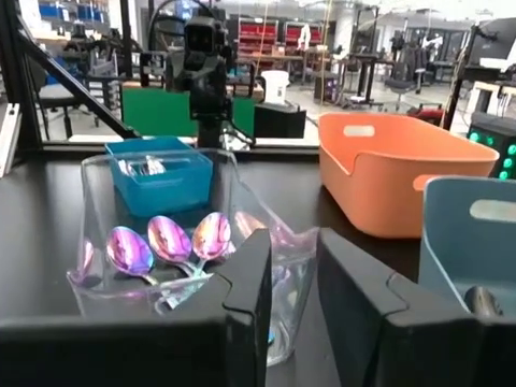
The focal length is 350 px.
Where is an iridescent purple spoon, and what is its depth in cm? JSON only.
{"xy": [211, 238], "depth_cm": 40.2}
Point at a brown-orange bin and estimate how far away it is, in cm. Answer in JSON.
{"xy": [387, 165], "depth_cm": 41.1}
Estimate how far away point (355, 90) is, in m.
4.993
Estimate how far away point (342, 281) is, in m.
0.082
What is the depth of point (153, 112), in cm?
182.4
